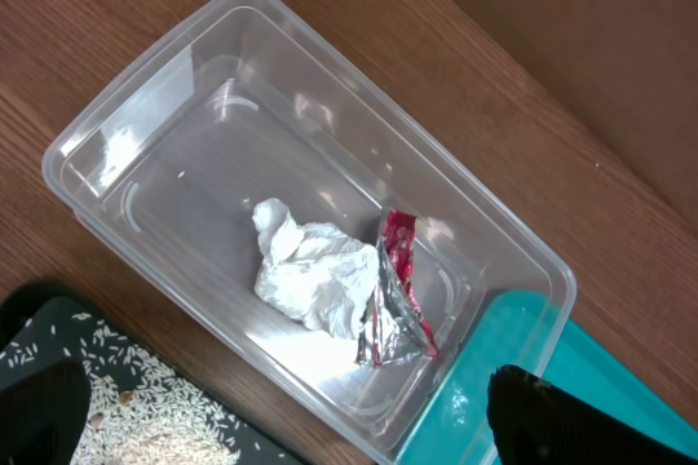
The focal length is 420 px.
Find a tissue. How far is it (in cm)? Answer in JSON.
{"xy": [319, 265], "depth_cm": 31.5}
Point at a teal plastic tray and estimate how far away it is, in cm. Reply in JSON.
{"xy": [451, 438], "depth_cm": 35.9}
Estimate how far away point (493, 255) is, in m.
0.34
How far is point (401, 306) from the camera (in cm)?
32.7
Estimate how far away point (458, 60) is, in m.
0.43
